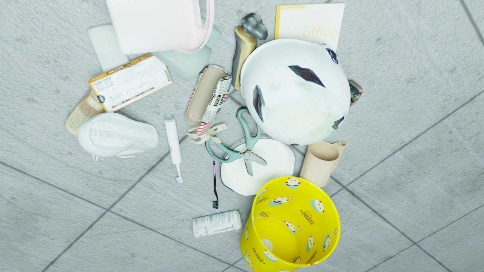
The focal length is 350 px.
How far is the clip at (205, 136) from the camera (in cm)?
84.3
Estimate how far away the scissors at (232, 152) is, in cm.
84.5
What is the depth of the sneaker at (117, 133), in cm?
73.8
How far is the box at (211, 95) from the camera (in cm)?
77.3
